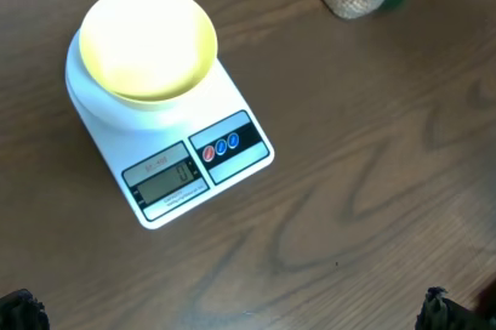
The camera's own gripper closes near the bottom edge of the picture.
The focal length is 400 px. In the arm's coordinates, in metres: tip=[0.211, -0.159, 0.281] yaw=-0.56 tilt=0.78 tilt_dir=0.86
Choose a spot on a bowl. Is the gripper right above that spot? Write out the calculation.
Bowl: at (148, 44)
Spot straight below the gripper: (186, 310)
Gap right in the image ≈ -0.051 m
Gap up in the image ≈ 0.245 m
Image right, in the arm's axes = (cos(yaw), sin(yaw)) = (cos(-0.56), sin(-0.56)) = (0.847, -0.531)
Image up, in the arm's axes = (-sin(yaw), cos(yaw)) = (0.531, 0.847)
Move = gap right · image right + gap up · image up = -0.051 · (0.847, -0.531) + 0.245 · (0.531, 0.847) = (0.087, 0.235) m
Goal = tip + move = (0.211, -0.159) + (0.087, 0.235) = (0.298, 0.076) m
Distance to move = √(0.087² + 0.235²) = 0.251 m
Lined up (within 0.02 m)? 0.251 ≥ 0.02, so no
